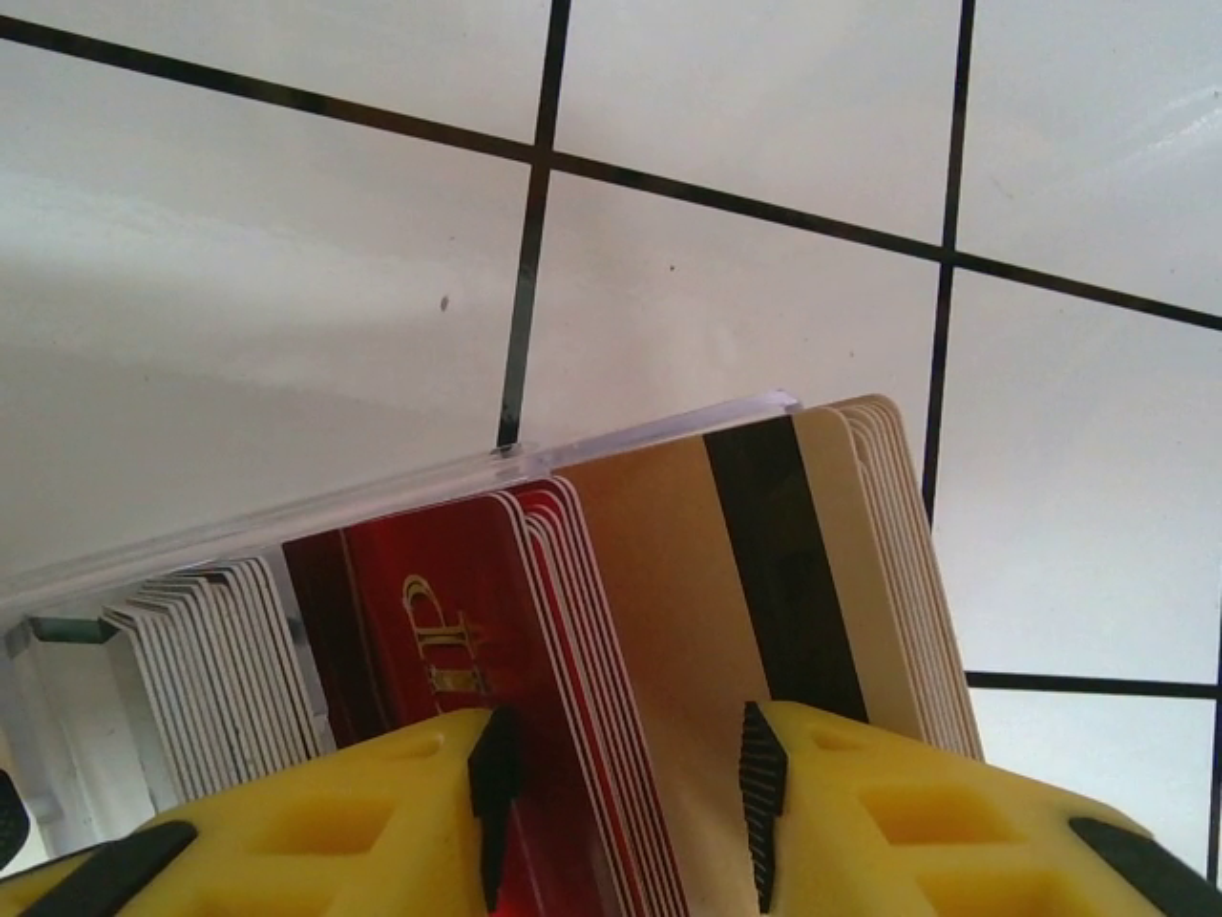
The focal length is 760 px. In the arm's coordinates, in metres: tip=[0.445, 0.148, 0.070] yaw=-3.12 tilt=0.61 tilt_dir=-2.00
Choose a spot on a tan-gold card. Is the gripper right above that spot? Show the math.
Tan-gold card: at (669, 574)
Spot straight below the gripper: (627, 745)
Offset right in the picture ≈ 0.004 m
Offset up in the picture ≈ 0.021 m
Picture right, in the arm's axes = (cos(yaw), sin(yaw)) = (cos(-3.12), sin(-3.12)) = (-1.000, -0.022)
Picture up, in the arm's axes = (-sin(yaw), cos(yaw)) = (0.022, -1.000)
Move = offset right × picture right + offset up × picture up = 0.004 × (-1.000, -0.022) + 0.021 × (0.022, -1.000) = (-0.004, -0.021) m
Goal = tip + move = (0.445, 0.148) + (-0.004, -0.021) = (0.441, 0.127) m
Length of the move = √((-0.004)² + (-0.021)²) = 0.021 m
Lined up (within 0.02 m)? 0.021 ≥ 0.02, so no
